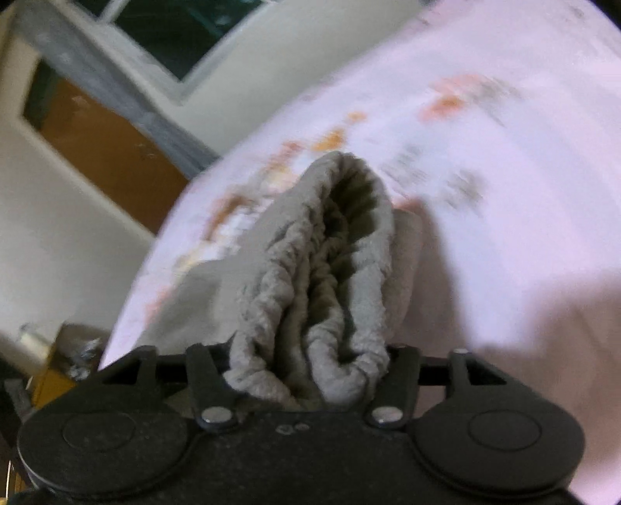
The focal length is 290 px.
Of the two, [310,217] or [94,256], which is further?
[94,256]

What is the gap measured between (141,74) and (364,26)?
148.6cm

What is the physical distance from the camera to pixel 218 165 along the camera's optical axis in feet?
3.07

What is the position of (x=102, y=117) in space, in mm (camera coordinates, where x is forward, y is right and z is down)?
(1643, -1619, -1170)

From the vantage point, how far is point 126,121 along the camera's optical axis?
1703mm

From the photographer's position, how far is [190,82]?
1.51 m

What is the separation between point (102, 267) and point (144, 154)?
3.453 ft

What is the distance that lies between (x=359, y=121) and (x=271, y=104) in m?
1.49

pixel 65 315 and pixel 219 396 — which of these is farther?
pixel 65 315

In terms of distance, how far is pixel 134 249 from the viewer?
244.4cm

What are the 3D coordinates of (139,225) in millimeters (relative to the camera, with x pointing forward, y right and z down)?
(2526, -1666, -396)

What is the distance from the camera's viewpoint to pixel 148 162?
200.6cm

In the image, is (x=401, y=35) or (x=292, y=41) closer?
(x=401, y=35)

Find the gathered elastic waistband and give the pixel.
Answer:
(330, 272)

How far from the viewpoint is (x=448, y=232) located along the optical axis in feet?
0.60

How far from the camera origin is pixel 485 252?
0.508ft

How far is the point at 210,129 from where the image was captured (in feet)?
5.74

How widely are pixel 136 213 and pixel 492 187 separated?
288.4cm
